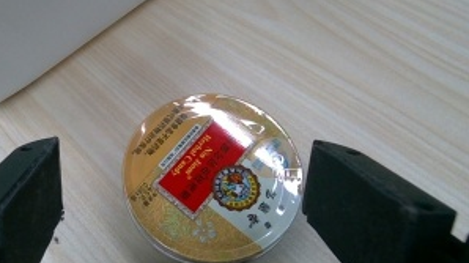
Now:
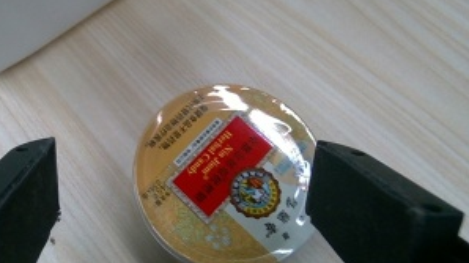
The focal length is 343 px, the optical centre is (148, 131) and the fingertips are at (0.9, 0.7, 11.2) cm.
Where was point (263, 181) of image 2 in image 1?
[243, 177]
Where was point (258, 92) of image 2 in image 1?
[233, 98]
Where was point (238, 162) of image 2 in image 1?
[218, 162]
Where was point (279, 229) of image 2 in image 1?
[261, 219]
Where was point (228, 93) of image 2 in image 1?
[205, 101]
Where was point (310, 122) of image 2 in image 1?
[287, 125]
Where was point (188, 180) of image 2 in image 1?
[172, 181]
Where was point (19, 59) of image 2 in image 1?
[17, 89]
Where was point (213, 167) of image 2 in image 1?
[195, 167]
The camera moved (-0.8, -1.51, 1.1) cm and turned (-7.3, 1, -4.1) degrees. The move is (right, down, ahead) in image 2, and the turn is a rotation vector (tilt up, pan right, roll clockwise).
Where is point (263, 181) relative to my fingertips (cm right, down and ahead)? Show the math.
In image 1: (243, 177)
Lens distortion: small
Corrected for the turn = (243, 177) rotated by (7.3, -1, 4.1) degrees = (234, 139)
Disparity in y = 139 − 181 = -42 px
Pixels from centre = 139 − 131 = 8 px
Depth = (focal length × move down − pixels from centre × move ahead) / disparity = (343 × (-1.51) − 8 × 1.1) / (-42) = (-517.93 − 8.8) / (-42) = -526.73 / (-42) = 12.5 cm
Right of the camera = (x − centre x) × depth / focal length = (263 − 148) × 12.5 / 343 = 4.2 cm
Down from the camera = (y − centre y) × depth / focal length = (181 − 131) × 12.5 / 343 = 1.8 cm
From the fingertips = (right, down, depth) − fingertips = (4.2, 1.8, 12.5) − (0.9, 0.7, 11.2) = (3.3, 1.1, 1.3) cm
Is that point where the fingertips would close? maybe
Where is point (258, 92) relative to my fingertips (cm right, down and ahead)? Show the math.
In image 1: (233, 98)
Lens distortion: small
Corrected for the turn = (233, 98) rotated by (7.3, -1, 4.1) degrees = (232, 59)
Disparity in y = 59 − 92 = -33 px
Pixels from centre = 59 − 131 = -72 px
Depth = (focal length × move down − pixels from centre × move ahead) / disparity = (343 × (-1.51) − (-72) × 1.1) / (-33) = (-517.93 − (-79.2)) / (-33) = -438.73 / (-33) = 13.3 cm
Right of the camera = (x − centre x) × depth / focal length = (258 − 148) × 13.3 / 343 = 4.3 cm
Down from the camera = (y − centre y) × depth / focal length = (92 − 131) × 13.3 / 343 = -1.5 cm
From the fingertips = (right, down, depth) − fingertips = (4.3, -1.5, 13.3) − (0.9, 0.7, 11.2) = (3.4, -2.2, 2.1) cm
Is that point where the fingertips would close? no
